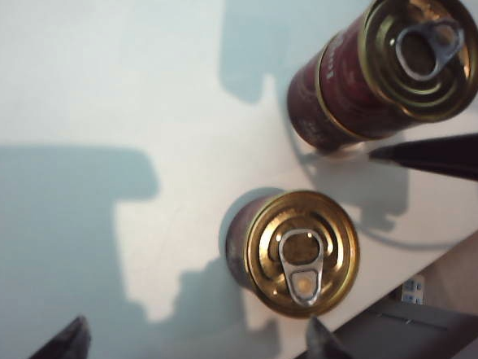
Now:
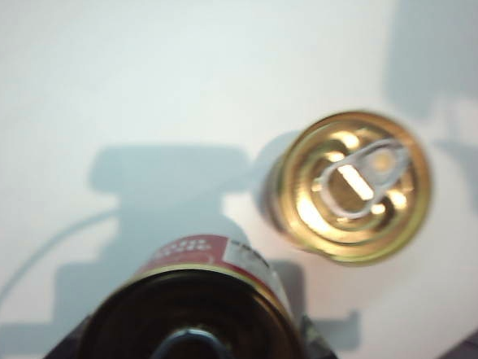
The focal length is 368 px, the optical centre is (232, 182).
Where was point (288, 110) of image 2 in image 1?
[320, 20]
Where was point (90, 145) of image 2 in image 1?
[121, 7]
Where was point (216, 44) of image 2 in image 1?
out of view
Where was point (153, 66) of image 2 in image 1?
out of view
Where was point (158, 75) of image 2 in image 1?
out of view
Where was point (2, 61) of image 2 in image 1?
out of view
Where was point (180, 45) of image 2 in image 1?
out of view
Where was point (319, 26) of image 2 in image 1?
out of view
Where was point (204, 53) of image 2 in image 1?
out of view
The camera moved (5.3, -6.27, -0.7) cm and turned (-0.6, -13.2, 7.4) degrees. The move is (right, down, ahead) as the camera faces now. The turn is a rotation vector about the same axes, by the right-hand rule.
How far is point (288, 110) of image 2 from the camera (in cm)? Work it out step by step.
Same point in image 1: (320, 20)
Lens distortion: small
Corrected for the turn = (320, 20) rotated by (0.6, 13.2, -7.4) degrees = (392, -15)
Shift in y = -15 - 110 = -125 px
Pixels from centre = -15 - 182 = -197 px
Depth = (focal length * move down - pixels from centre * move ahead) / shift = (368 * (-6.27) - (-197) * (-0.7)) / (-125) = (-2307.36 - 137.9) / (-125) = -2445.26 / (-125) = 19.6 cm
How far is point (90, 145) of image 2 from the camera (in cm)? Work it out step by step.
Same point in image 1: (121, 7)
Lens distortion: small
Corrected for the turn = (121, 7) rotated by (0.6, 13.2, -7.4) degrees = (188, 20)
Shift in y = 20 - 145 = -125 px
Pixels from centre = 20 - 182 = -162 px
Depth = (focal length * move down - pixels from centre * move ahead) / shift = (368 * (-6.27) - (-162) * (-0.7)) / (-125) = (-2307.36 - 113.4) / (-125) = -2420.76 / (-125) = 19.4 cm
